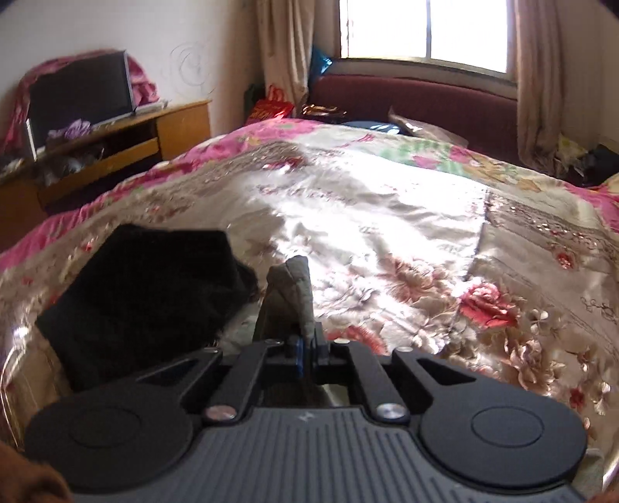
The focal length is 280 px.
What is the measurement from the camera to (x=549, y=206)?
0.566 meters

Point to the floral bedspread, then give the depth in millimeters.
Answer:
[406, 240], 441 millimeters

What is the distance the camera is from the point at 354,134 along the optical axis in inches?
42.01

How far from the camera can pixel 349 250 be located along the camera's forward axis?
0.416 meters

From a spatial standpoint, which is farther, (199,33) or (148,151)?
(199,33)

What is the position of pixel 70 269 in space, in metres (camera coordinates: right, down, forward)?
(-0.425, 0.018, 0.394)

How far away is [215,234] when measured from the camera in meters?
0.306

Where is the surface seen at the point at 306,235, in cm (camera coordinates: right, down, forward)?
(0.3, -3.7, 43.6)

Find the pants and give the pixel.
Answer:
[290, 294]

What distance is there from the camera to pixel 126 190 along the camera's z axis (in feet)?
2.184

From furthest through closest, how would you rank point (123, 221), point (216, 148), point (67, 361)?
point (216, 148), point (123, 221), point (67, 361)

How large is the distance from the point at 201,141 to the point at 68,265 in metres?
1.208

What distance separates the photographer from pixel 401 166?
741 millimetres

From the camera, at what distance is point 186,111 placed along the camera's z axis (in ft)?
4.135

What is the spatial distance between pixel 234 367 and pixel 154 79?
207.5 centimetres

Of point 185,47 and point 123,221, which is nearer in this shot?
point 123,221

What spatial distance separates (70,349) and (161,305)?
110 millimetres

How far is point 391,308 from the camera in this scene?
325 millimetres

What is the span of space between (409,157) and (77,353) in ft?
3.079
